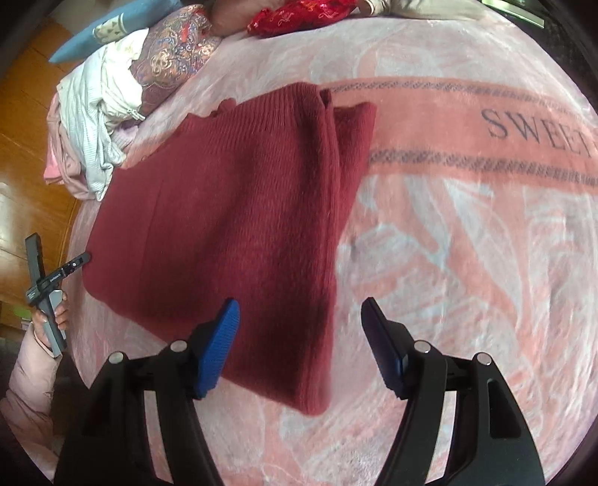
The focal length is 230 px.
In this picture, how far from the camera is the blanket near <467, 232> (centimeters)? 13.3 cm
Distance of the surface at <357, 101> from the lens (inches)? 8.0 in
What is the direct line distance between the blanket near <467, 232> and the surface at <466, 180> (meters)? 0.044 m
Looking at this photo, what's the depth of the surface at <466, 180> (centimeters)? 14.2 cm
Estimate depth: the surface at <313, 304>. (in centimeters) 14.0 cm
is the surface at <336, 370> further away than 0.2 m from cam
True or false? False
